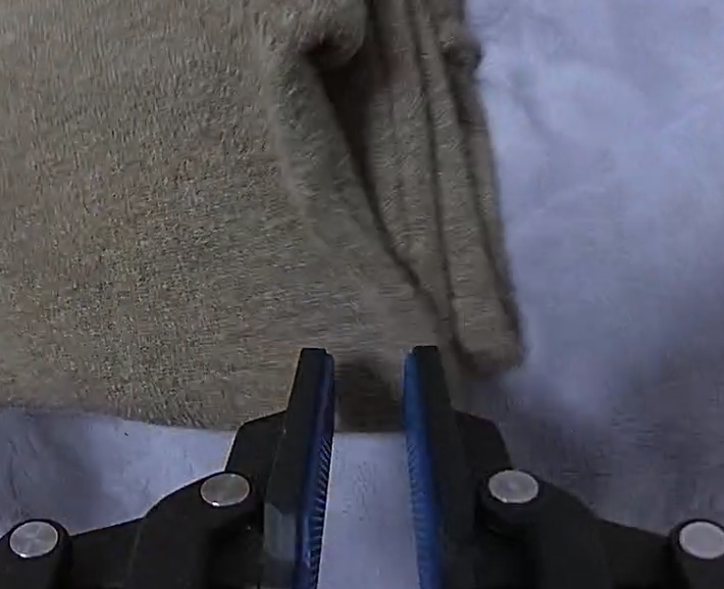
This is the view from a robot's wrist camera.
I need to know which of the surface at (561,521) and the surface at (87,189) is farther from the camera.
the surface at (87,189)

camera distance: the surface at (377,532) less than the surface at (496,541)?
nope

If you measured from the camera, how much farther would the surface at (106,198) be than the surface at (221,21)? Round it.
3 cm

What's the spatial distance between the surface at (87,189) and the surface at (377,532)? Round it.
12 cm

I'd like the distance from the camera to the surface at (97,588). Round it.
7 cm

How distant is the surface at (97,588) from the surface at (496,541)? Round it.
5 cm

